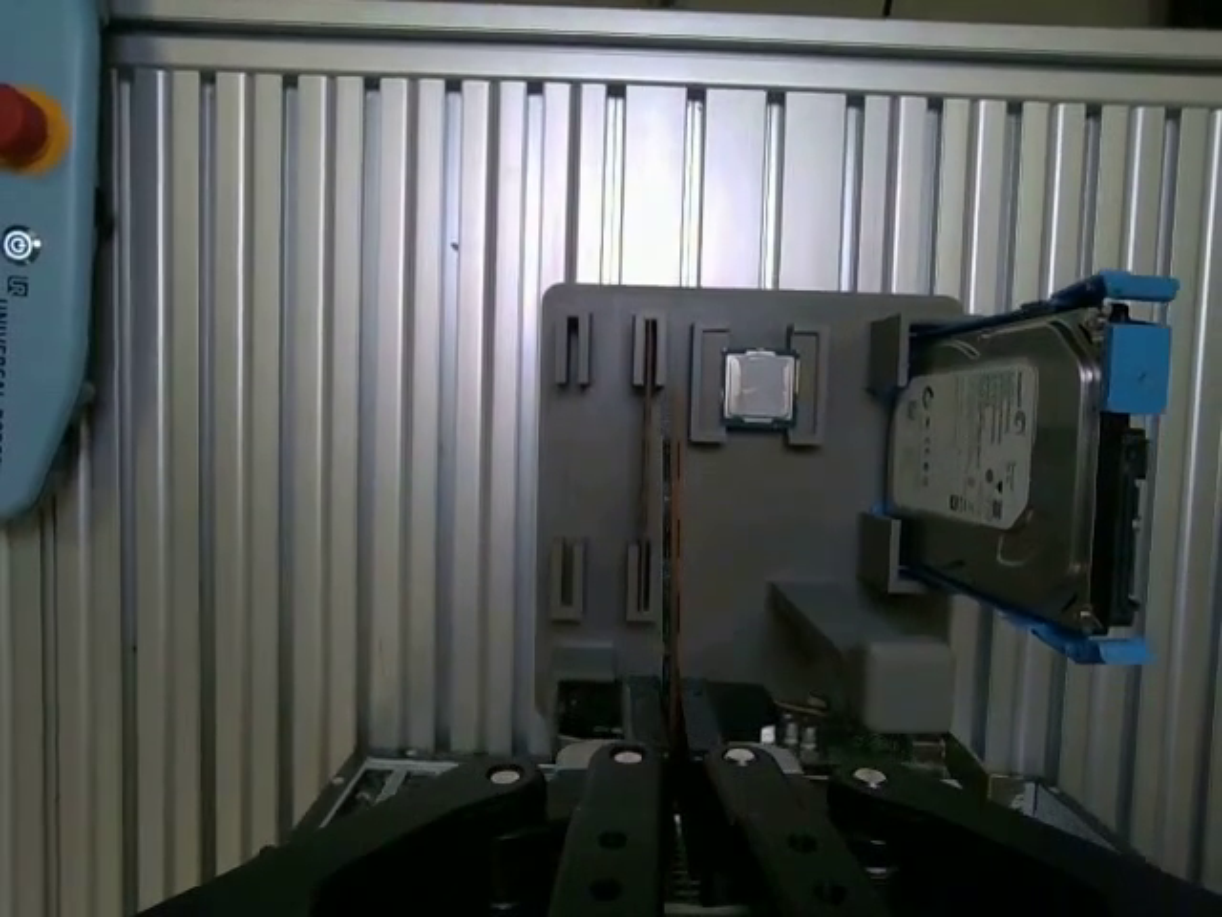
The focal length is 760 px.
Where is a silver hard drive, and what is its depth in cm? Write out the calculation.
Location: (1003, 469)
Edge pixels: (1007, 609), (1026, 315)
Size in the image = sqrt((1026 - 1007)^2 + (609 - 315)^2) = 295 px
True size: about 10.3 cm
Depth = focal length * true size / size in the image = 760 * 10.3 / 295 = 26.5 cm
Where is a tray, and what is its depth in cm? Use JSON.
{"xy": [764, 554], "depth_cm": 37.0}
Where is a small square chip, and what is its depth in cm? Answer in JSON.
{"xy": [762, 388], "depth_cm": 35.5}
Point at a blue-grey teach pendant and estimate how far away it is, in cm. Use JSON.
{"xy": [39, 287], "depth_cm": 32.7}
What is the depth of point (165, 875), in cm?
38.2
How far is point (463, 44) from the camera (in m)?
0.362
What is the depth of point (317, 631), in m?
0.376
